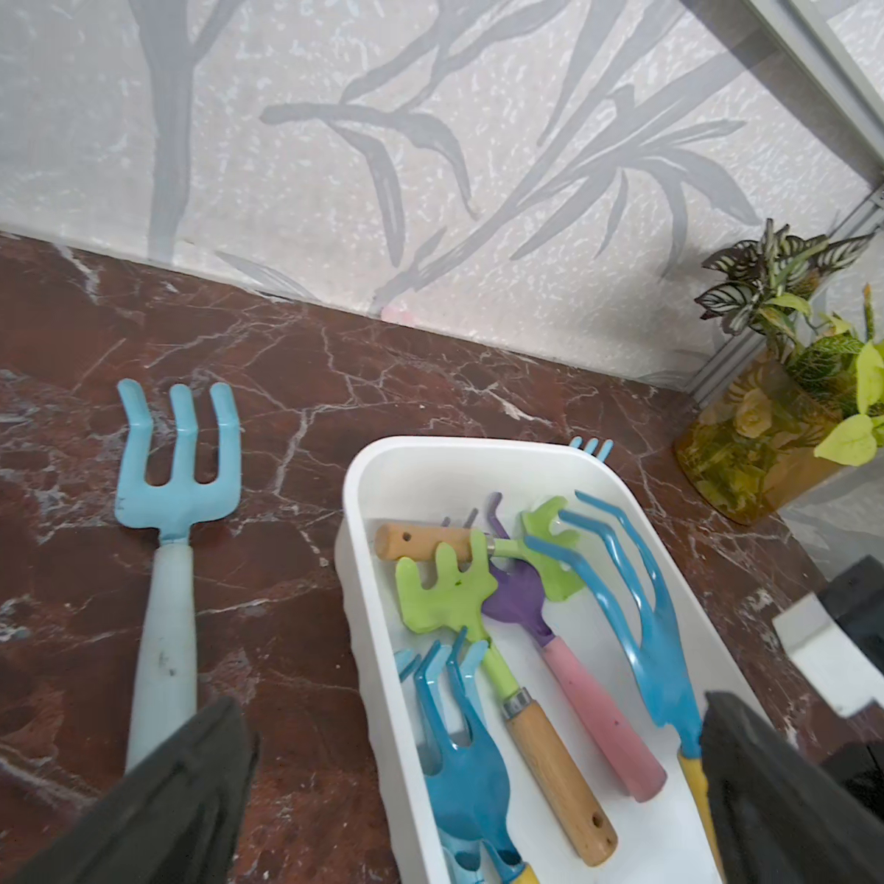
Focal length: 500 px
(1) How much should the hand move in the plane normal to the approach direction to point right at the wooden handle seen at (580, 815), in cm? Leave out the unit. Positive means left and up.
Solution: (-6, -21)
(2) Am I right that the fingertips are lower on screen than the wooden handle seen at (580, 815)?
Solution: no
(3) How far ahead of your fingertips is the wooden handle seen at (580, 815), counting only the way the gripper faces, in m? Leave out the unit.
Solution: 0.09
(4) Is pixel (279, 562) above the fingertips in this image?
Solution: yes
